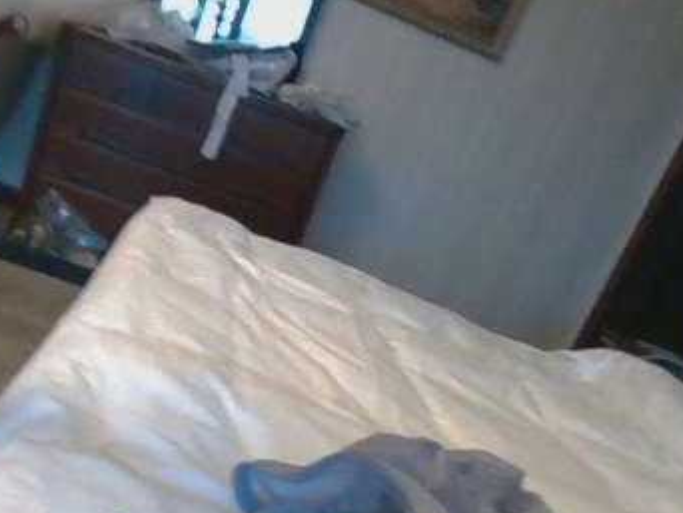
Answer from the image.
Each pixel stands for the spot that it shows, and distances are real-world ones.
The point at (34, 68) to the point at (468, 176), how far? 79.7 inches
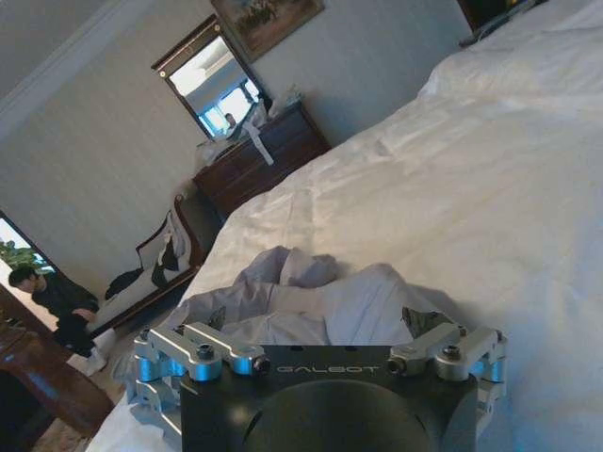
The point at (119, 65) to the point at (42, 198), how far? 65.8 inches
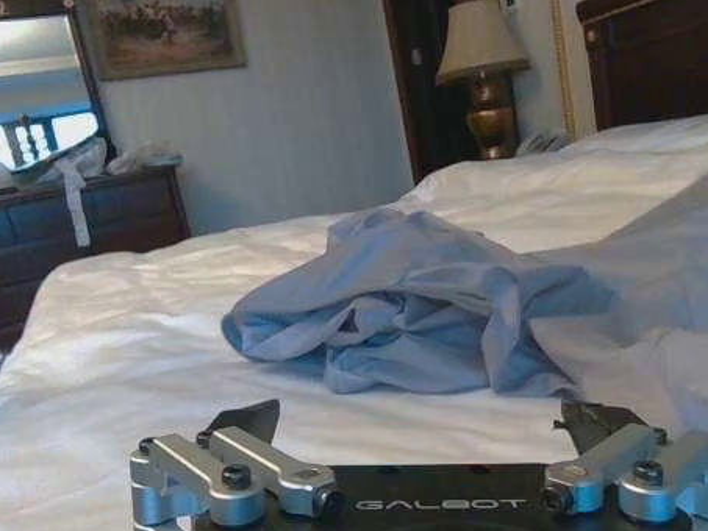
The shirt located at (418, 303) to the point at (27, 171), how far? 118.2 inches
